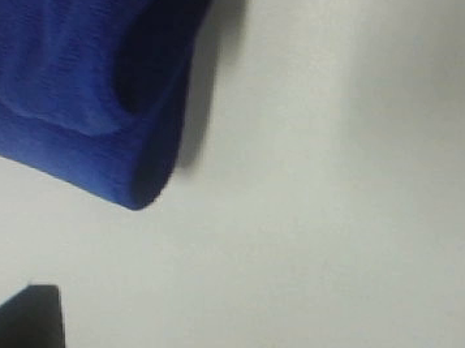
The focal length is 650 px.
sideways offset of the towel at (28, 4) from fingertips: 6.2 centimetres to the left.
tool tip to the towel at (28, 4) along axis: 7.8 centimetres.
